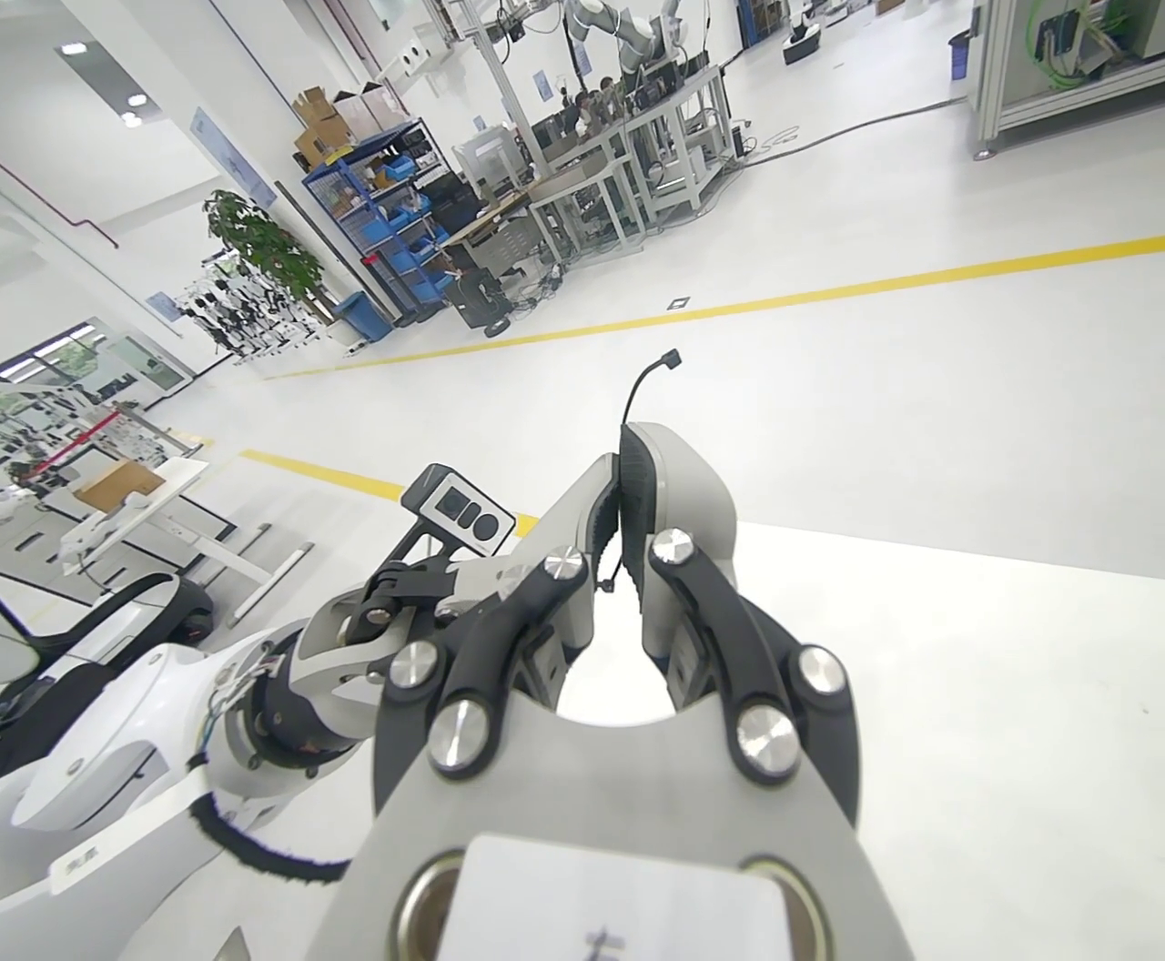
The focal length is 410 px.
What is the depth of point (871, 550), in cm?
40.8
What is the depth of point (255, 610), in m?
2.034
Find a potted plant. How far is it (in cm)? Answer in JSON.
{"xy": [237, 221], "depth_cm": 405.7}
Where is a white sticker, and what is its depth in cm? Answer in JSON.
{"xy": [528, 899], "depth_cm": 4.2}
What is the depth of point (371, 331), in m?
4.926
